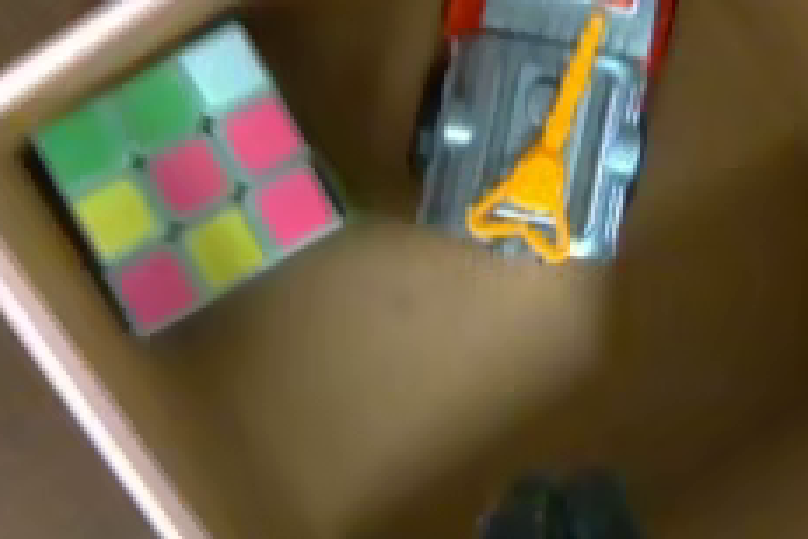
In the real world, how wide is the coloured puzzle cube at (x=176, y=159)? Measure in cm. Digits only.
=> 5.5
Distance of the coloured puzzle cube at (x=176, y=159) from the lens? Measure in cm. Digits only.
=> 26.9
